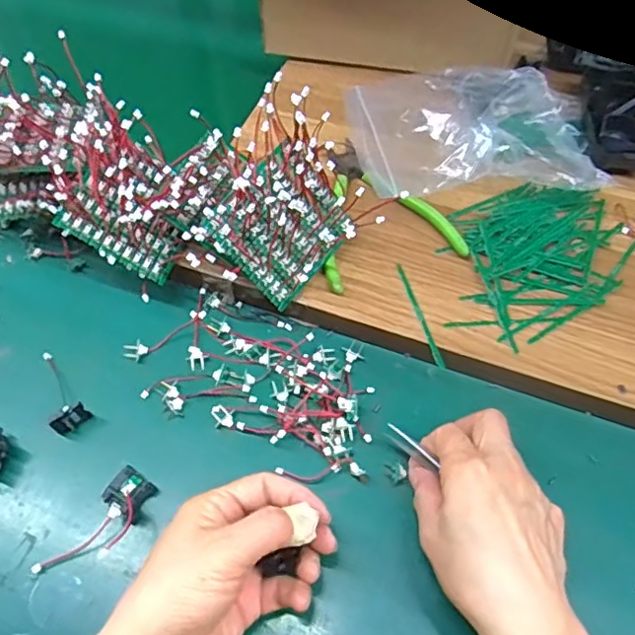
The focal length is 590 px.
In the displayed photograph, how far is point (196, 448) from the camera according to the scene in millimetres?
392

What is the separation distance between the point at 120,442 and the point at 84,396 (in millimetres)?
44

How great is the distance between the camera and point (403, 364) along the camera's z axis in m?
0.42

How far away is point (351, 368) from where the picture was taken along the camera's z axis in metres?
0.42

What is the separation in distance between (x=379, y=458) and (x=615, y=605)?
15.7 cm

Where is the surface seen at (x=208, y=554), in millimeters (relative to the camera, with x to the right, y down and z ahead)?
(-51, 111, 275)

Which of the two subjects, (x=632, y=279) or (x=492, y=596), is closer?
(x=492, y=596)

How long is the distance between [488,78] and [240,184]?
0.829 ft

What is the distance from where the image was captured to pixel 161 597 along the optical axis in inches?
10.55

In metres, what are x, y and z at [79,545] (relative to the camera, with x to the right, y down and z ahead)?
(-0.145, 0.139, 0.359)

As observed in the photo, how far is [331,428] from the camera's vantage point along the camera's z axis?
0.39m

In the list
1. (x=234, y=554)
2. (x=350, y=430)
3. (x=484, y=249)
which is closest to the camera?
(x=234, y=554)

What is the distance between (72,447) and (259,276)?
16.9 centimetres

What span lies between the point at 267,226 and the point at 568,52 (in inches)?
14.31

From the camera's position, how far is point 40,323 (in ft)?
1.46

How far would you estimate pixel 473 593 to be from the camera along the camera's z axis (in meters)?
0.29

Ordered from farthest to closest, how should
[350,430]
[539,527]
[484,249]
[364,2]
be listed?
[364,2], [484,249], [350,430], [539,527]

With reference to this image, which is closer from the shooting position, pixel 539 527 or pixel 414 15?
pixel 539 527

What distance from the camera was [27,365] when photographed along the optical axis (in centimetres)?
42.5

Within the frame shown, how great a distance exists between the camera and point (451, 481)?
31.3 centimetres

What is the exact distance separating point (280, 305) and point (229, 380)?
2.51 inches

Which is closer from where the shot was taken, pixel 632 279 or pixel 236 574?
pixel 236 574

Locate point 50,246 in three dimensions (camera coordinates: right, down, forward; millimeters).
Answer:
(-215, -57, 476)
